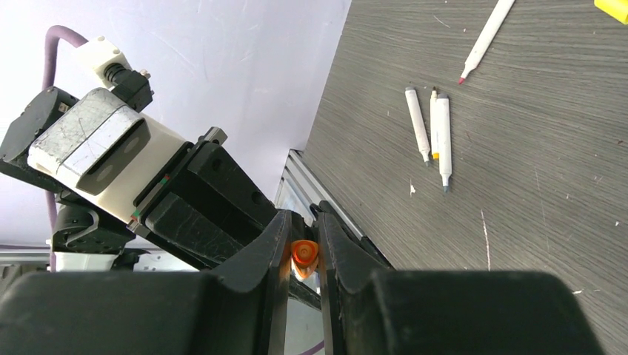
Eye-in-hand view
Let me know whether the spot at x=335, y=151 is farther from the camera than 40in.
no
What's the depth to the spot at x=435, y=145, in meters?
about 0.362m
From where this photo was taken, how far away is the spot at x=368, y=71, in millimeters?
about 509mm
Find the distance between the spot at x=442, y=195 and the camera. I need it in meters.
about 0.354m
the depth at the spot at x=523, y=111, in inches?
about 11.2in
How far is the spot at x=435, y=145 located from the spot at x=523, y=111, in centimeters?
about 9.4cm
